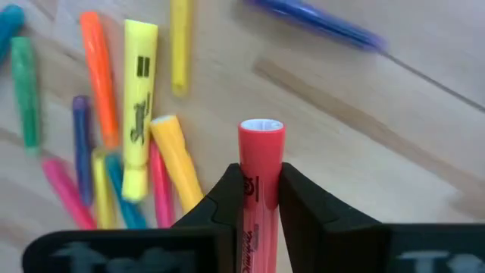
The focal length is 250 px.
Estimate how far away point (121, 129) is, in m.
0.17
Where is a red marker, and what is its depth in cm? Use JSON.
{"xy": [261, 132], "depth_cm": 8.7}
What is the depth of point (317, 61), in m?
0.14
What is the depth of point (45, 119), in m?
0.19
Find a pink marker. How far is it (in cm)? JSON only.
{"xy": [61, 182], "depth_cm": 19.7}
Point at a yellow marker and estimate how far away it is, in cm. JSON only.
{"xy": [140, 31], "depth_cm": 13.8}
